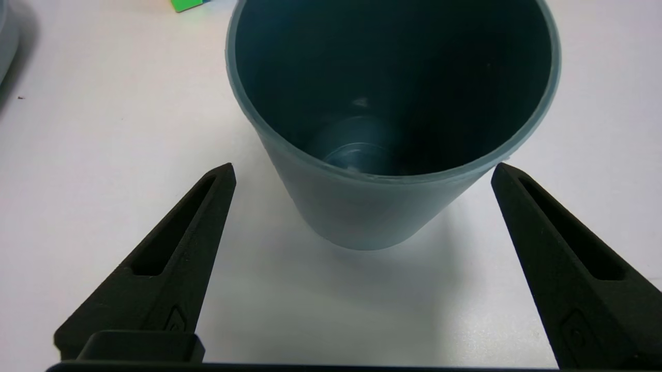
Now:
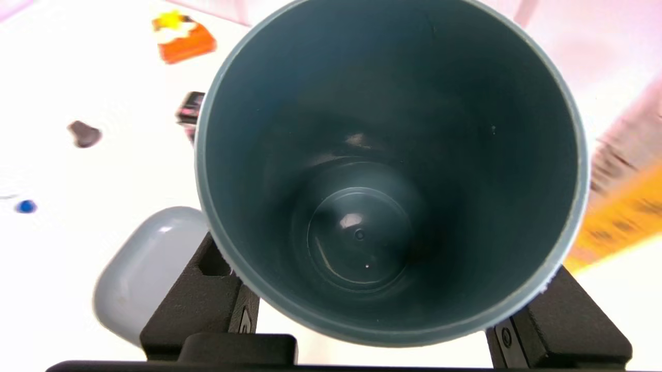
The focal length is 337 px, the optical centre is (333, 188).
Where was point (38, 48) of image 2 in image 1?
out of view
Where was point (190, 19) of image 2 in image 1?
out of view
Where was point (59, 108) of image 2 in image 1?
out of view
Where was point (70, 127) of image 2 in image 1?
out of view
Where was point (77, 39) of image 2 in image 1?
out of view
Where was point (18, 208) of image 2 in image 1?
out of view
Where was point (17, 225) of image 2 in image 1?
out of view
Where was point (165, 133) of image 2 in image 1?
out of view
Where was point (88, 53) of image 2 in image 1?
out of view
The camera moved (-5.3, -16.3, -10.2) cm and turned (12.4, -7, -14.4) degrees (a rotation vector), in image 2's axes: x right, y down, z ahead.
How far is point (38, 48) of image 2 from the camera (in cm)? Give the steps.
Same point in image 1: out of view, so can't triangulate
Estimated depth ≈ 55.2 cm
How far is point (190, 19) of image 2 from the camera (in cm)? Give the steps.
Same point in image 1: out of view, so can't triangulate
Estimated depth ≈ 54.5 cm
